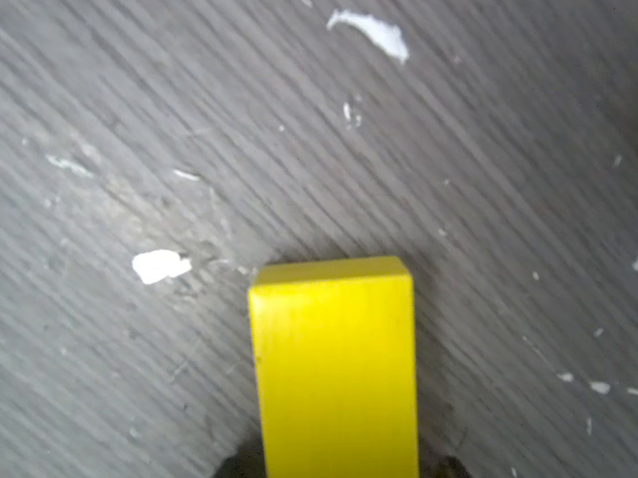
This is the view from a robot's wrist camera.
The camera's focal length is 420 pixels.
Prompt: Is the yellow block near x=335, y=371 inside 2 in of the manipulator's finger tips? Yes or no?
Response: yes

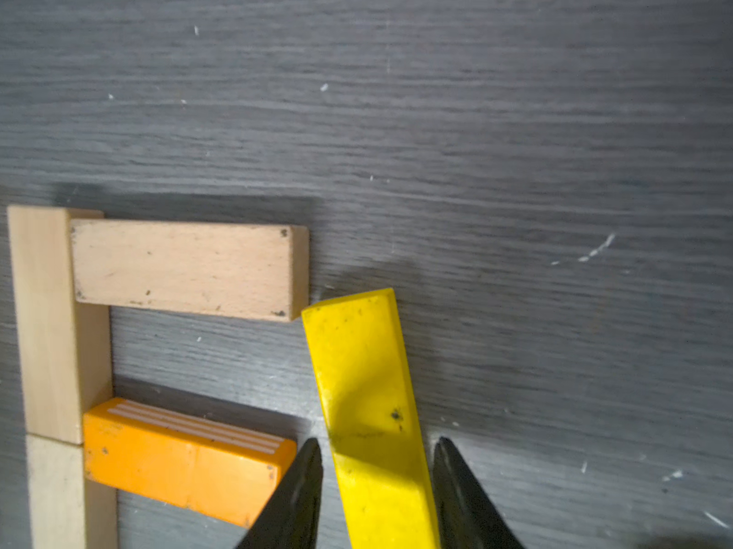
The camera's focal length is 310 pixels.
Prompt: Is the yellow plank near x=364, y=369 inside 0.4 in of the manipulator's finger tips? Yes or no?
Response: no

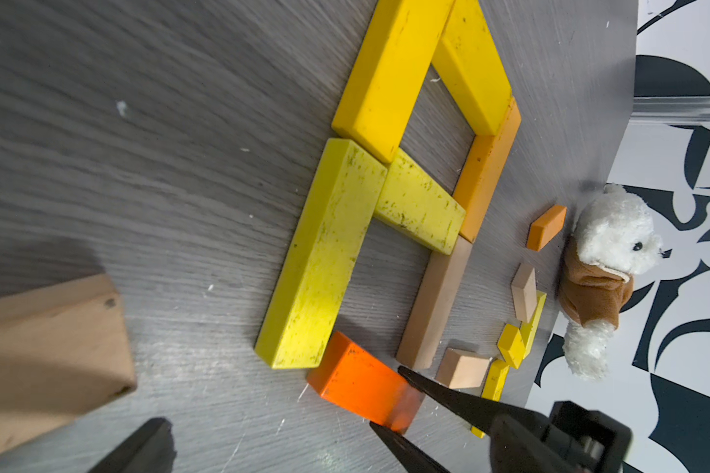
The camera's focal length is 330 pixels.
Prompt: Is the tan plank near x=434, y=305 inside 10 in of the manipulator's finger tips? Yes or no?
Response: yes

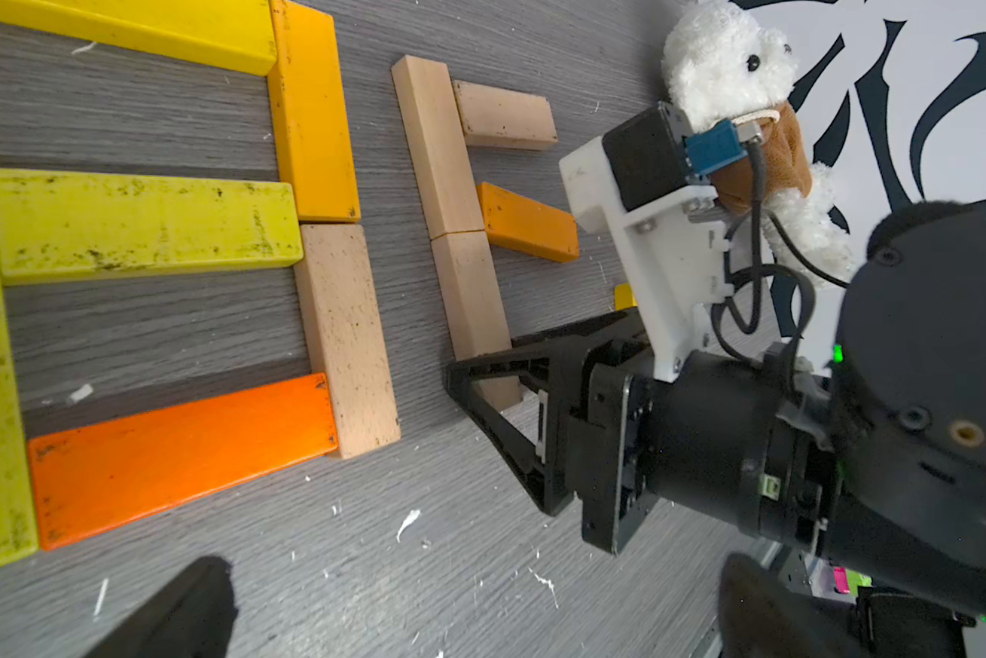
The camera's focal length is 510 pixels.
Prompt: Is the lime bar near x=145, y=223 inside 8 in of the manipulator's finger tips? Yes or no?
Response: yes

